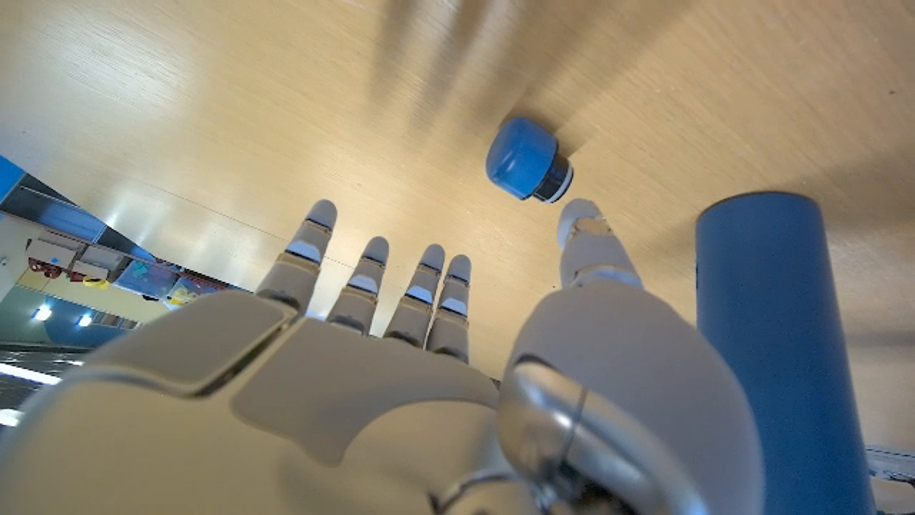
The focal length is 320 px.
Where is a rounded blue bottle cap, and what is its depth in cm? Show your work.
Location: (525, 165)
Opposite edges: (495, 140), (566, 187)
Apparent span = √((566 − 495)² + (187 − 140)²) = 85 px
Actual span ≈ 6.0 cm
Distance = focal length × actual span ÷ apparent span = 320 × 6.0 ÷ 85 = 22.6 cm
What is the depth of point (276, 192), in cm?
45.7
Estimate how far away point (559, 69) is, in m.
0.190
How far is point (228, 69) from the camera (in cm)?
26.8
